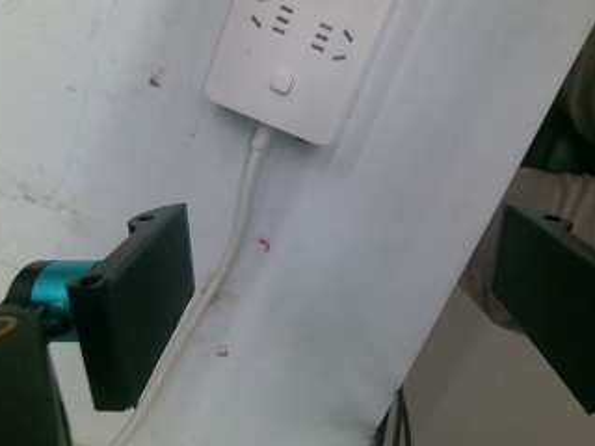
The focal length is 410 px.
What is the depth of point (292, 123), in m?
0.253
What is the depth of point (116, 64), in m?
0.272
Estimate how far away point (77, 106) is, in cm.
27.8
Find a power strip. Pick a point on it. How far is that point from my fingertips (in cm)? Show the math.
Where the fingertips would meet: pixel (341, 249), depth ~ 11.4 cm
Power strip: pixel (296, 45), depth ~ 24.4 cm
Ahead = object depth - fingertip depth = 24.4 - 11.4 = 13.0 cm
Right of the fingertips ~ -1.6 cm
Down from the fingertips ~ -11.5 cm
Straight-line distance = sqrt(ahead**2 + right**2 + down**2) = sqrt(13.0**2 + (-1.6)**2 + (-11.5)**2) = 17.4 cm
